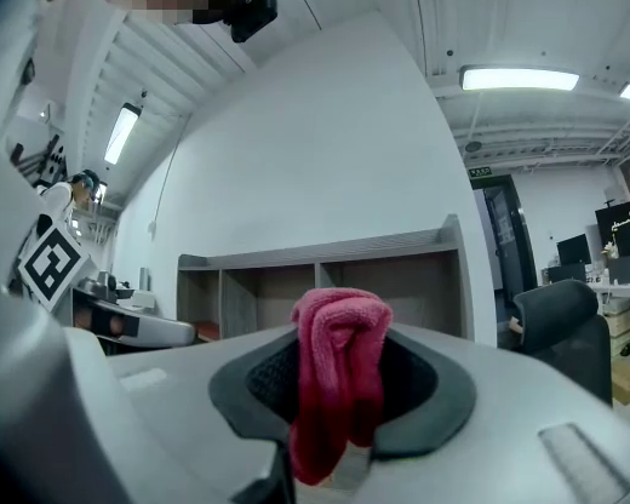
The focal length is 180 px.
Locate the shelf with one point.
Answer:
(318, 273)

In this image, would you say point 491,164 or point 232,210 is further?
point 491,164

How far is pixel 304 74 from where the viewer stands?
689 mm

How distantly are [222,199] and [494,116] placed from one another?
291.0 cm

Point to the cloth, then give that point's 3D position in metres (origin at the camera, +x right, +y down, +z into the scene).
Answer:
(336, 387), at (0.009, 0.070, 0.084)

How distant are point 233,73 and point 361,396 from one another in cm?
209.9

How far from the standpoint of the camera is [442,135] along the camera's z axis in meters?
0.37

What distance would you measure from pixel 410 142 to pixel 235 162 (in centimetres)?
75.9

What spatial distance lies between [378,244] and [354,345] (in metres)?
0.35

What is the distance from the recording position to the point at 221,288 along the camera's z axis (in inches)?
19.40

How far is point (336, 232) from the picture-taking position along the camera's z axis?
48.8 centimetres

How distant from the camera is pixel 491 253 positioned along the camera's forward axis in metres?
2.41

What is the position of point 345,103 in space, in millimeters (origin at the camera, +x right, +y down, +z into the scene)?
(98, -541, 535)

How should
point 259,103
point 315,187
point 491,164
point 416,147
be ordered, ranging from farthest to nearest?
1. point 491,164
2. point 259,103
3. point 315,187
4. point 416,147

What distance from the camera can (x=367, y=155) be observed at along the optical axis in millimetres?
469

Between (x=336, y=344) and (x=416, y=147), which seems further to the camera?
(x=416, y=147)

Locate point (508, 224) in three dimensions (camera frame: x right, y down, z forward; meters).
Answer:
(3.458, -0.396, 2.205)

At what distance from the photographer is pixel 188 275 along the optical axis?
0.67 metres

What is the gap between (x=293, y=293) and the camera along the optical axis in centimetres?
52.8
